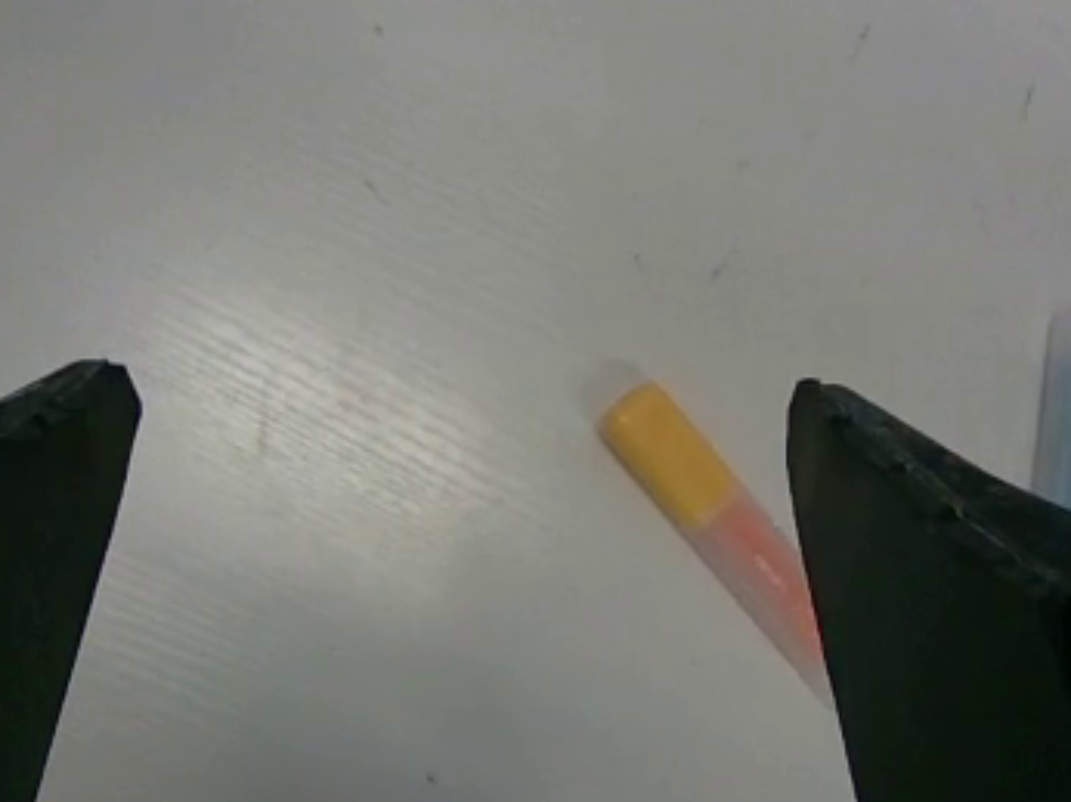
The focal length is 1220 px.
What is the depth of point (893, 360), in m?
0.400
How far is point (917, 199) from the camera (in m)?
0.414
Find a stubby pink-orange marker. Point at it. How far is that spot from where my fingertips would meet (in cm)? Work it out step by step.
Where the fingertips would meet: at (451, 401), depth ~ 14.9 cm
Stubby pink-orange marker: at (657, 441), depth ~ 37.2 cm
Ahead = object depth - fingertip depth = 37.2 - 14.9 = 22.3 cm
Right of the fingertips ~ 5.4 cm
Down from the fingertips ~ 3.7 cm
Total distance = sqrt(ahead**2 + right**2 + down**2) = sqrt(22.3**2 + 5.4**2 + 3.7**2) = 23.2 cm
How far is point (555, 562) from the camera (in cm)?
37.3
